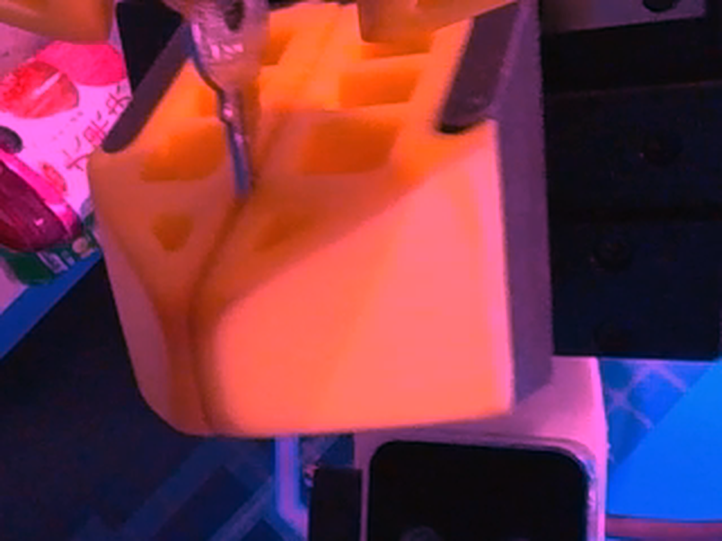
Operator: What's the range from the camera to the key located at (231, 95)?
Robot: 9.5 centimetres
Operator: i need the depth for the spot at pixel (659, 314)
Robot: 14.9 centimetres
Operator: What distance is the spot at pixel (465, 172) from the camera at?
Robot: 8.7 centimetres
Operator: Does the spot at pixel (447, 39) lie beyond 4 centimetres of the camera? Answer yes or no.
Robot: Yes
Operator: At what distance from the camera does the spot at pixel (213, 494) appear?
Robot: 67.3 centimetres
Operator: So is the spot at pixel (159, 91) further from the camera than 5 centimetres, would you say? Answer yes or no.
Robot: Yes
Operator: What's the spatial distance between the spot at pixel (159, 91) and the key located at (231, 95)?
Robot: 2.1 centimetres
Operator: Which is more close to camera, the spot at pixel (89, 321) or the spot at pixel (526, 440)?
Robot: The spot at pixel (526, 440)
